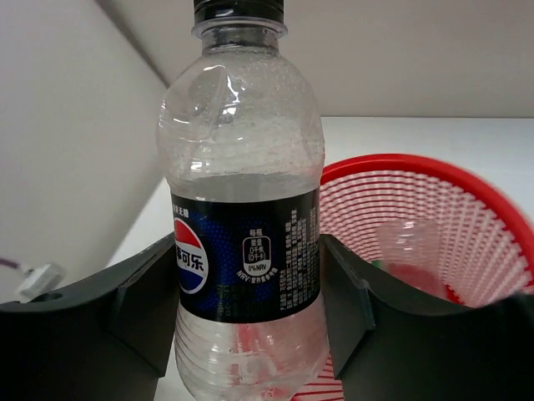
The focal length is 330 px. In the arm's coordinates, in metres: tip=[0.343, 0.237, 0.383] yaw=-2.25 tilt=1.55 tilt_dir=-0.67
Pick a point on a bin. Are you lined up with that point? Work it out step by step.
Bin: pixel (467, 209)
Going straight down, the gripper lands at: (253, 241)
Error right in the image ≈ 0.123 m
Error up in the image ≈ 0.094 m
Image right, in the arm's axes = (cos(yaw), sin(yaw)) = (cos(-2.25), sin(-2.25)) = (-0.628, -0.778)
Image up, in the arm's axes = (-sin(yaw), cos(yaw)) = (0.778, -0.628)
Move = error right × image right + error up × image up = 0.123 × (-0.628, -0.778) + 0.094 × (0.778, -0.628) = (-0.004, -0.155) m
Goal = tip + move = (0.343, 0.237) + (-0.004, -0.155) = (0.339, 0.082) m
Distance to move = √((-0.004)² + (-0.155)²) = 0.155 m
Lined up (within 0.02 m)? 0.155 ≥ 0.02, so no
